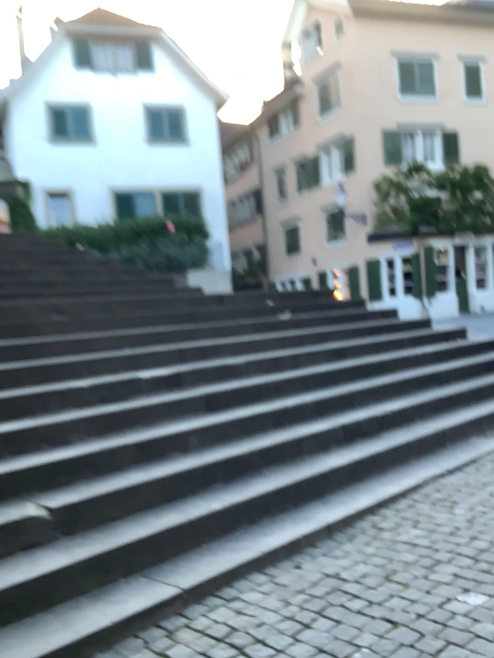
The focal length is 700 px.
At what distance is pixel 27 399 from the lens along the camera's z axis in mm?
4277

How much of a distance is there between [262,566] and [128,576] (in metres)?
0.62

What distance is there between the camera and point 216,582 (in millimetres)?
3043

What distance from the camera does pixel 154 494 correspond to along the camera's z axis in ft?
12.1

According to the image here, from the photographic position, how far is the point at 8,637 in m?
2.51

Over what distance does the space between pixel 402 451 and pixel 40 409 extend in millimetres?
2467

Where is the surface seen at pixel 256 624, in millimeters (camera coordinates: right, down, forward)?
(35, 1141, 2678)

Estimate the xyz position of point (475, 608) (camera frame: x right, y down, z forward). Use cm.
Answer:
(88, 108, 270)

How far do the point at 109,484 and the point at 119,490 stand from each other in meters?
0.07

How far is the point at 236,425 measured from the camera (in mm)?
4706

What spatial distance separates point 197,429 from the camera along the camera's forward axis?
4487 mm

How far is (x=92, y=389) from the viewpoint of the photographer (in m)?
4.73

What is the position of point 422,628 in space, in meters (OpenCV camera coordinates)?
(0.65, 1.10, 2.57)

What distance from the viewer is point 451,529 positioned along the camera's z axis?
355 cm

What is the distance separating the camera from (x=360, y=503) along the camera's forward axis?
395 centimetres
